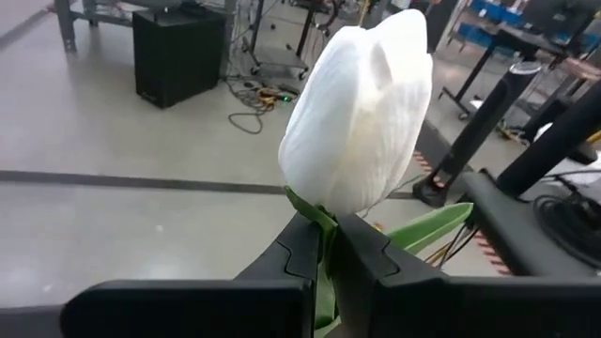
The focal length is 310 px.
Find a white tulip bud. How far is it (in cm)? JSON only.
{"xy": [353, 128], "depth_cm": 8.0}
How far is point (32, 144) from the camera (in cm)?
158.5
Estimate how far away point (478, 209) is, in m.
0.51
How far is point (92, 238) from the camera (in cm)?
130.4
